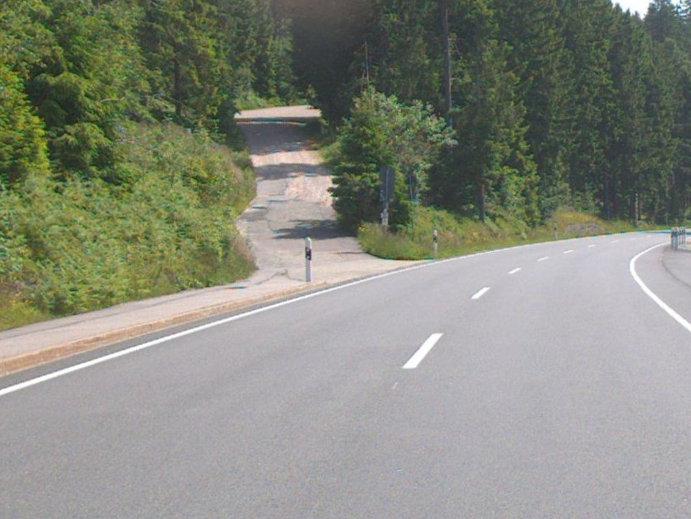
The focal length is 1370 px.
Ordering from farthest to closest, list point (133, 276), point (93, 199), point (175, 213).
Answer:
point (175, 213) → point (93, 199) → point (133, 276)

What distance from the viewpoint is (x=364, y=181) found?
191ft

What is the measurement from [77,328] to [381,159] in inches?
1600

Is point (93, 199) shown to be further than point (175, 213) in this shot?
No

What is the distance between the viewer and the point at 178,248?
3427 centimetres

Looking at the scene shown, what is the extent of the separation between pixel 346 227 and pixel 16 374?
150 feet

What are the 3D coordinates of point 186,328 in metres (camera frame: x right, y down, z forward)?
(-2.20, 0.92, 19.72)

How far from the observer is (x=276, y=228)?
60.3 metres

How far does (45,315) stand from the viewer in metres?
22.3

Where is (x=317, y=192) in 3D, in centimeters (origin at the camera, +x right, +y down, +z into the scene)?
(-143, -337, 7300)

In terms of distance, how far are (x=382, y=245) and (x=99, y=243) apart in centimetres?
2756

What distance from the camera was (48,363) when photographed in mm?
14853

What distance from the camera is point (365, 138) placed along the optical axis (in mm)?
59119

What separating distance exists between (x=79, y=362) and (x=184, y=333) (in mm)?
3724

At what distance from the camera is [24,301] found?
2256cm

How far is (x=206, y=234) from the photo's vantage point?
35.3m

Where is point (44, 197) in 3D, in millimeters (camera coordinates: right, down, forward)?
(-5818, -1168, 27829)

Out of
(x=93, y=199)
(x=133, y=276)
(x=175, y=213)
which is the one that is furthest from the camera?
(x=175, y=213)

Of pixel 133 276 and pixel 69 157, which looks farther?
pixel 69 157

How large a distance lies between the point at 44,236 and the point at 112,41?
31.6 feet

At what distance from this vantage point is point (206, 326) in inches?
785

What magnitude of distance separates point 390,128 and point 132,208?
1183 inches
